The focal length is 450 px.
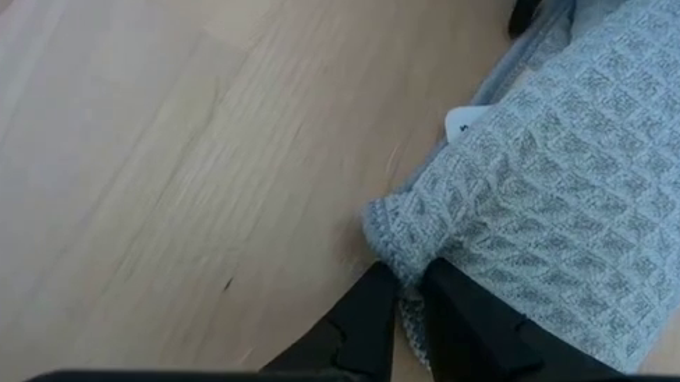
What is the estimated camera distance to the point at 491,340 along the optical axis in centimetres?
6.4

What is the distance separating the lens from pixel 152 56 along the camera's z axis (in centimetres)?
10.0

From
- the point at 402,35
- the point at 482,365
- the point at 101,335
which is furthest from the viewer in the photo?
the point at 402,35

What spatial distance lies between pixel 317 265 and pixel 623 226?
6.9 centimetres

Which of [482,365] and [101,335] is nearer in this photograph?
[482,365]

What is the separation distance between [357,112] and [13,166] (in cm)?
7.2

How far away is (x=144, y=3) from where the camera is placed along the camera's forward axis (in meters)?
0.102

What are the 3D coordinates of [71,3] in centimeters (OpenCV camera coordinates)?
(-5.6, -3.9, 9.7)

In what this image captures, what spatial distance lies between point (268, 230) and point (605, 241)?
7.5 cm

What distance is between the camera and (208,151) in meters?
0.099

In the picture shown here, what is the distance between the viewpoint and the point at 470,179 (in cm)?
10.1

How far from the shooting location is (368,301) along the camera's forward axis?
0.078 meters

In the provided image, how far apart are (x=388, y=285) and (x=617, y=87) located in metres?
0.071

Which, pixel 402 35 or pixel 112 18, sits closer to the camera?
pixel 112 18

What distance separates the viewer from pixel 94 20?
0.098 meters

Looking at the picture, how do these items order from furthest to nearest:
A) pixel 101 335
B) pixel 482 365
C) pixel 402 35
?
pixel 402 35 > pixel 101 335 > pixel 482 365

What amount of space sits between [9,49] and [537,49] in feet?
0.438

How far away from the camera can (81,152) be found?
0.301 feet

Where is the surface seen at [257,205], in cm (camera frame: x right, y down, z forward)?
(-1.8, 0.3, 10.0)

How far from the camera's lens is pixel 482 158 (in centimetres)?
10.1

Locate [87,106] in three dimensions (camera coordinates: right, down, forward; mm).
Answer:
(-51, -17, 94)

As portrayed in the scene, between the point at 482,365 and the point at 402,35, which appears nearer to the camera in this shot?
the point at 482,365

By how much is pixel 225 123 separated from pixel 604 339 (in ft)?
0.317
